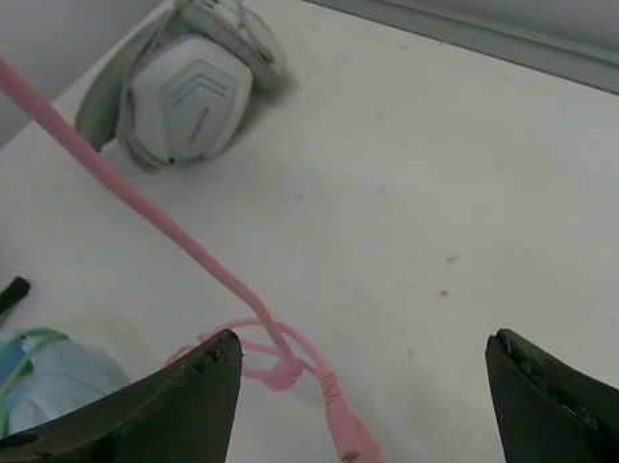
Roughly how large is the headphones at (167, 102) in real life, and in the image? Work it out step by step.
Actual size ≈ 17.9 cm
Endpoints: (111, 159), (255, 15)
Size in the image = √((255 - 111)² + (159 - 15)²) = 204 px
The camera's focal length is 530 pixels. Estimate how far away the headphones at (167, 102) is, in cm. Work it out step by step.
Distance from the camera = focal length · actual size / size in the image = 530 · 17.9 / 204 = 46.5 cm
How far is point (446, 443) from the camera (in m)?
0.311
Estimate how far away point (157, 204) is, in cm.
49.1
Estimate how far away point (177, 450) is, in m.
0.098
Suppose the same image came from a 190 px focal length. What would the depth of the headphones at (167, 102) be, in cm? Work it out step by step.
Distance from the camera = focal length · actual size / size in the image = 190 · 17.9 / 204 = 16.7 cm
